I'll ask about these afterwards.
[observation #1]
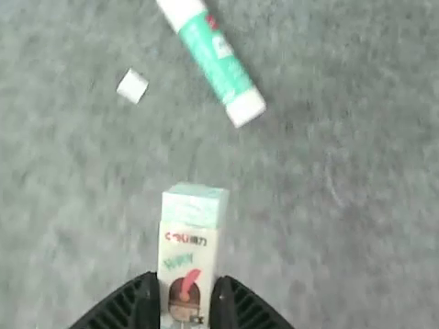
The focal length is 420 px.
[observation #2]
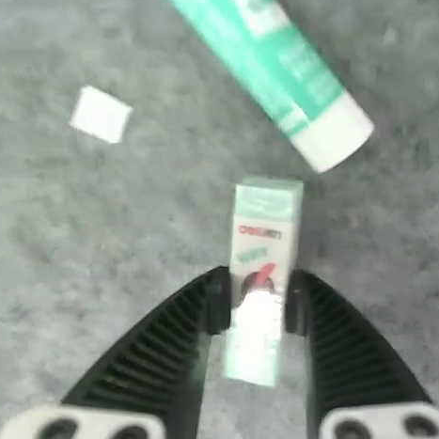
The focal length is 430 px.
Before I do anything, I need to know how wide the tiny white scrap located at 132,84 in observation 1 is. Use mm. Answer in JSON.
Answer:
{"result_mm": 15}
